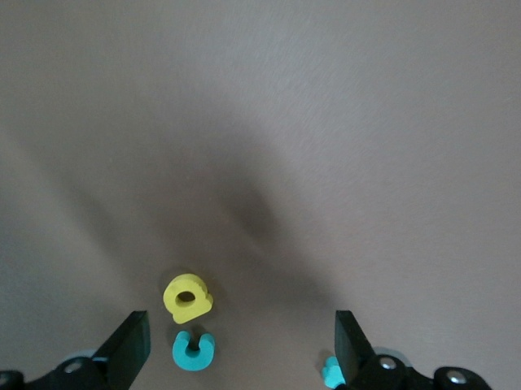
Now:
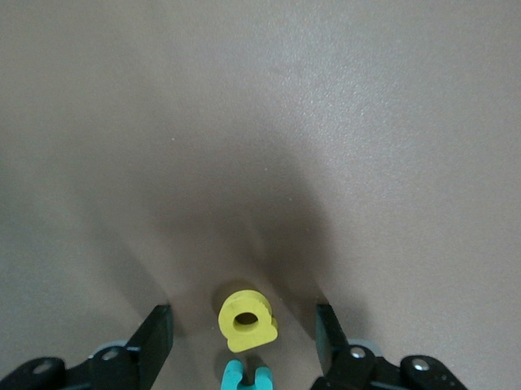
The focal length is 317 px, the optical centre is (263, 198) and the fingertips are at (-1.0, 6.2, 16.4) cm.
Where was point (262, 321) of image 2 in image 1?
[198, 297]
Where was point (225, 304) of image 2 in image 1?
[168, 286]
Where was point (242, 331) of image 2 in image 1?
[183, 307]
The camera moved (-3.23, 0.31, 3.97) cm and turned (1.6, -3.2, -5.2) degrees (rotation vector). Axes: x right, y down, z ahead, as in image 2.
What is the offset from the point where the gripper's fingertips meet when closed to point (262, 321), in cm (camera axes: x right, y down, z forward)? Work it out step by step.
Match in image 1: (198, 297)
Lens distortion: small
Without the rotation = (198, 297) rotated by (-1.6, 3.2, 5.2) degrees = (207, 300)
Disparity in x = 207 - 262 = -55 px
Pixels from centre = 207 - 263 = -56 px
Depth = (focal length × move right - pixels from centre × move ahead) / disparity = (317 × (-3.23) - (-56) × 3.97) / (-55) = (-1023.91 - (-222.32)) / (-55) = -801.59 / (-55) = 14.6 cm
Right of the camera = (x - centre x) × depth / focal length = (262 - 263) × 14.6 / 317 = 0.0 cm
Down from the camera = (y - centre y) × depth / focal length = (321 - 198) × 14.6 / 317 = 5.7 cm
Offset = (right, down, depth) - fingertips = (0.0, 5.7, 14.6) - (-1.0, 6.2, 16.4) = (1.0, -0.5, -1.8) cm
If I closed now, would that point be between the fingertips? yes
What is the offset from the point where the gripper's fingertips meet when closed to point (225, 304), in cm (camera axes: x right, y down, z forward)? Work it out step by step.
Match in image 1: (168, 286)
Lens distortion: small
Without the rotation = (168, 286) rotated by (-1.6, 3.2, 5.2) degrees = (178, 286)
Disparity in x = 178 - 225 = -47 px
Pixels from centre = 178 - 263 = -85 px
Depth = (focal length × move right - pixels from centre × move ahead) / disparity = (317 × (-3.23) - (-85) × 3.97) / (-47) = (-1023.91 - (-337.45)) / (-47) = -686.46 / (-47) = 14.6 cm
Right of the camera = (x - centre x) × depth / focal length = (225 - 263) × 14.6 / 317 = -1.8 cm
Down from the camera = (y - centre y) × depth / focal length = (304 - 198) × 14.6 / 317 = 4.9 cm
Offset = (right, down, depth) - fingertips = (-1.8, 4.9, 14.6) - (-1.0, 6.2, 16.4) = (-0.8, -1.3, -1.8) cm
If I closed now, would that point be between the fingertips? maybe
